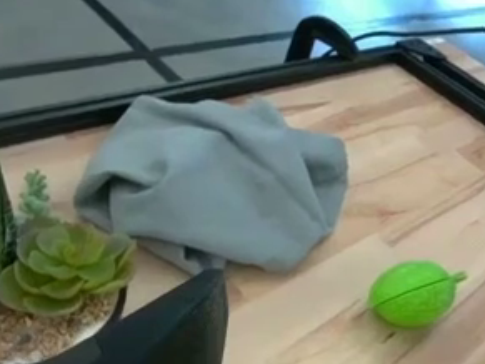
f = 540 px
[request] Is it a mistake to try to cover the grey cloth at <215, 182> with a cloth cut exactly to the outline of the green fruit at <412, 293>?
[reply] yes
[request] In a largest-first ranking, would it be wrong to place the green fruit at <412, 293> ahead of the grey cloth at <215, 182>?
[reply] yes
